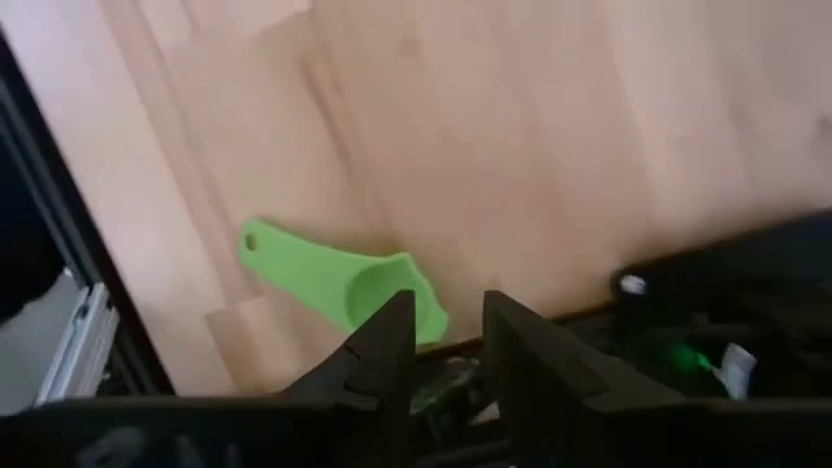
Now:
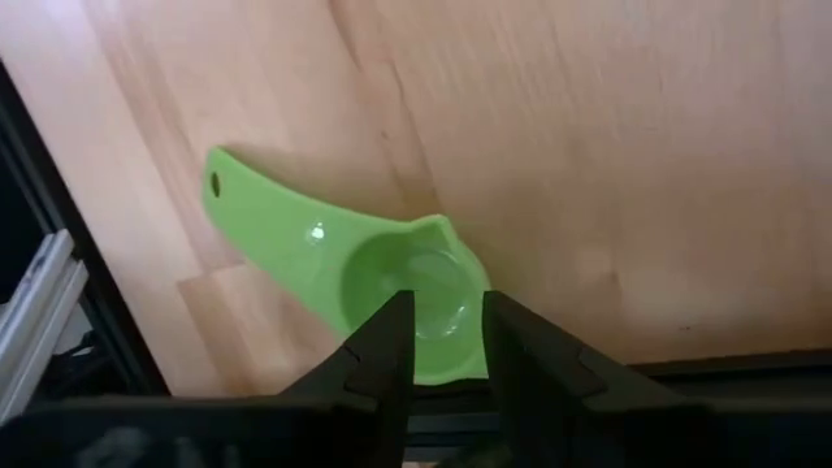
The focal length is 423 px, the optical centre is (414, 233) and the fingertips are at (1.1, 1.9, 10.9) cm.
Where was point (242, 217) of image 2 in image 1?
[270, 263]
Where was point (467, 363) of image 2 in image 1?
[423, 334]
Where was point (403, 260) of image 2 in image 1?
[384, 282]
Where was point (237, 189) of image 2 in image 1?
[269, 244]
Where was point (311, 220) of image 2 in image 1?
[325, 260]
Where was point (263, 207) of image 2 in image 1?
[288, 254]
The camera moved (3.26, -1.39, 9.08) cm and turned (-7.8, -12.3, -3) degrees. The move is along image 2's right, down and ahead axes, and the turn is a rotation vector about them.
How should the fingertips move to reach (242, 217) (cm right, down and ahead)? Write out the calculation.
In image 1: (270, 263)
Lens distortion: small
With the camera's turn undone = (270, 263) rotated by (7.8, 12.3, 3) degrees = (366, 200)
Parallax in x = 366 - 242 = 124 px
Pixels from centre = 366 - 414 = -48 px
Depth = (focal length × move right - pixels from centre × move ahead) / parallax = (423 × 3.26 - (-48) × 9.08) / 124 = (1378.98 - (-435.84)) / 124 = 1814.82 / 124 = 14.6 cm
Right of the camera = (x - centre x) × depth / focal length = (242 - 414) × 14.6 / 423 = -5.9 cm
Down from the camera = (y - centre y) × depth / focal length = (217 - 233) × 14.6 / 423 = -0.6 cm
From the fingertips = (right, down, depth) - fingertips = (-5.9, -0.6, 14.6) - (1.1, 1.9, 10.9) = (-7.0, -2.5, 3.7) cm
Between the fingers? no
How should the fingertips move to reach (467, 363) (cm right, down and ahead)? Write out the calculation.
In image 1: (423, 334)
Lens distortion: small
With the camera's turn undone = (423, 334) rotated by (7.8, 12.3, 3) degrees = (511, 279)
Parallax in y = 279 - 363 = -84 px
Pixels from centre = 279 - 233 = 46 px
Depth = (focal length × move down - pixels from centre × move ahead) / parallax = (423 × (-1.39) - 46 × 9.08) / (-84) = (-587.97 - 417.68) / (-84) = -1005.65 / (-84) = 12.0 cm
Right of the camera = (x - centre x) × depth / focal length = (467 - 414) × 12.0 / 423 = 1.5 cm
Down from the camera = (y - centre y) × depth / focal length = (363 - 233) × 12.0 / 423 = 3.7 cm
From the fingertips = (right, down, depth) - fingertips = (1.5, 3.7, 12.0) - (1.1, 1.9, 10.9) = (0.4, 1.8, 1.1) cm
Between the fingers? no
